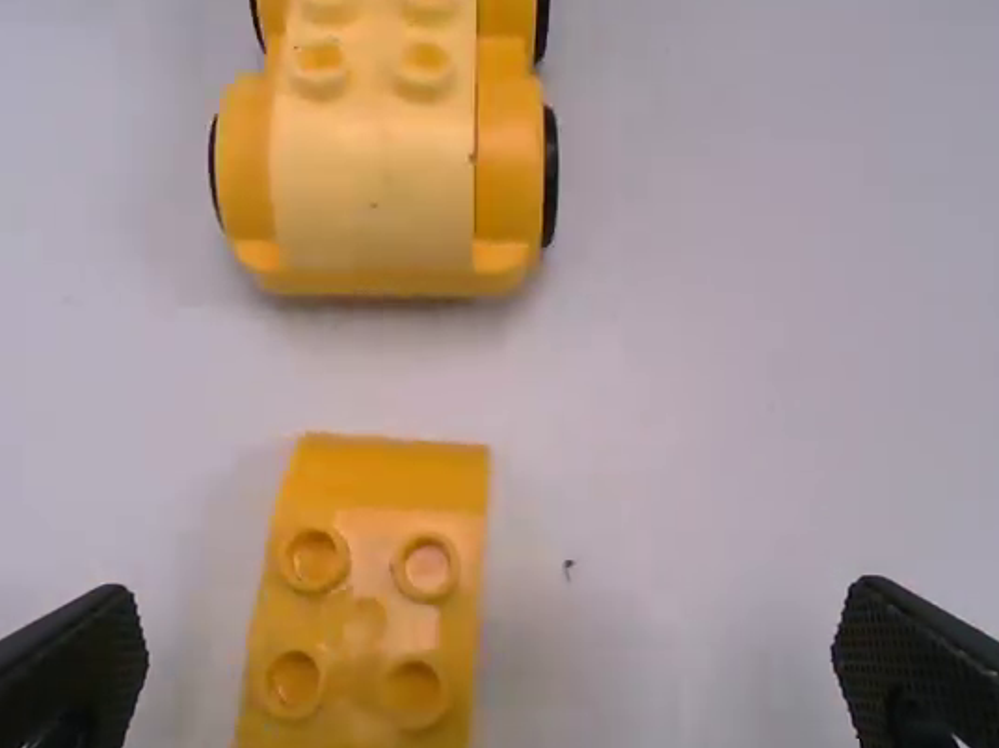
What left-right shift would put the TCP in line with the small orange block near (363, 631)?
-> 0.7 in left
